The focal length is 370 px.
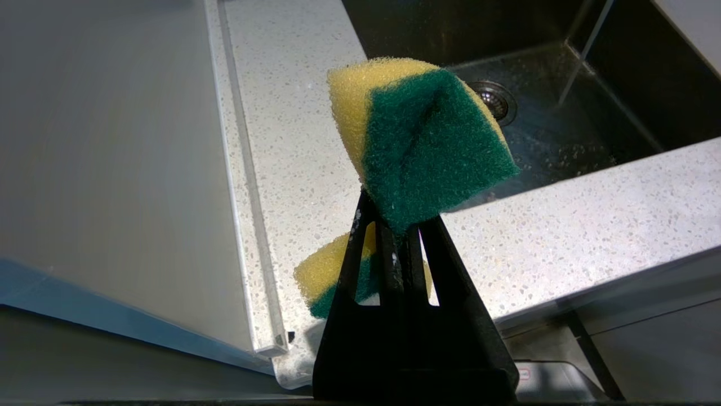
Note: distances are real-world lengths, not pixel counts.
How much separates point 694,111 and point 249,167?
632mm

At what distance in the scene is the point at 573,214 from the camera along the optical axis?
0.34 meters

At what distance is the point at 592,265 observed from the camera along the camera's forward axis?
1.040ft

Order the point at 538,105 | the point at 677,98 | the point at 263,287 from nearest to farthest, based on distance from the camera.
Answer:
the point at 263,287 < the point at 677,98 < the point at 538,105

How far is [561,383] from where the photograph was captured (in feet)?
2.93

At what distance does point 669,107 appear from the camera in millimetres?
570

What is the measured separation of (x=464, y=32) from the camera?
2.168ft

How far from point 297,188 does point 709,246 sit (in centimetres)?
37.6

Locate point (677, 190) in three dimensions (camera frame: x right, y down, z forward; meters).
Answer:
(0.318, -0.018, 0.360)

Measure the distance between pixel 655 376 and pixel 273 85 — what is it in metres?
1.06

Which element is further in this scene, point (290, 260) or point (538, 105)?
point (538, 105)

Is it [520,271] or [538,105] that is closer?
[520,271]

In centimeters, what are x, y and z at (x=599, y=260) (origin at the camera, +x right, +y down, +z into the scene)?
(21.1, 4.6, 31.9)

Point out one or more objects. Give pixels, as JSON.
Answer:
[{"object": "yellow-and-green sponge", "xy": [419, 141]}]

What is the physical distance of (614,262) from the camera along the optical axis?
0.32 m

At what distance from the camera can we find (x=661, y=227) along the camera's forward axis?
33.7 centimetres

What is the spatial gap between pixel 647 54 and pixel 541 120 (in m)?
0.18

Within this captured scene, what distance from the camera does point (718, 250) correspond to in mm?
330
